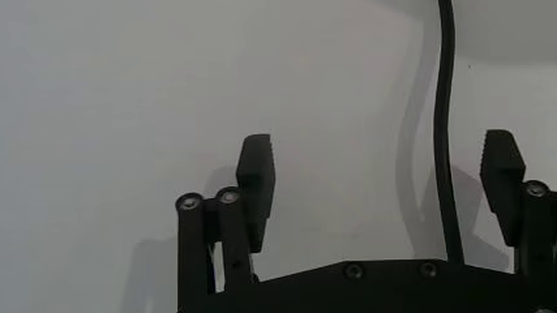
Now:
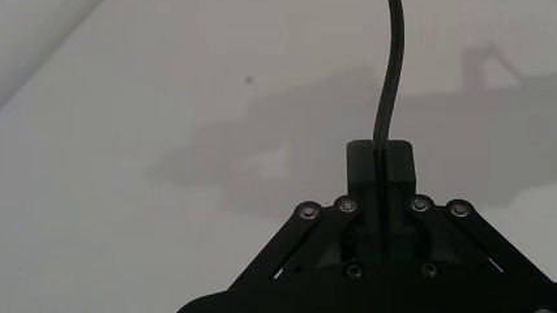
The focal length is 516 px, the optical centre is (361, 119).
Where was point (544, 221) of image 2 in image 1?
out of view
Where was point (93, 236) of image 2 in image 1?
out of view
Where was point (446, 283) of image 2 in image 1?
on the gripper
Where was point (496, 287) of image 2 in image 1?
on the gripper
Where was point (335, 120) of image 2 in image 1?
out of view
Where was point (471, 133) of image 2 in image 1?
out of view
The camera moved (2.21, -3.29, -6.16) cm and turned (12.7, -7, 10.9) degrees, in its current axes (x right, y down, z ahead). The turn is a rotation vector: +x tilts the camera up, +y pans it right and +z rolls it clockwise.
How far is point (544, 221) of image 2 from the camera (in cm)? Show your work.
Match in image 1: out of view, so can't triangulate
Depth by eye ≈ 24.3 cm
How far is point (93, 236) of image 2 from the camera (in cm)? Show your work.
Match in image 1: out of view, so can't triangulate
Depth by eye ≈ 29.6 cm
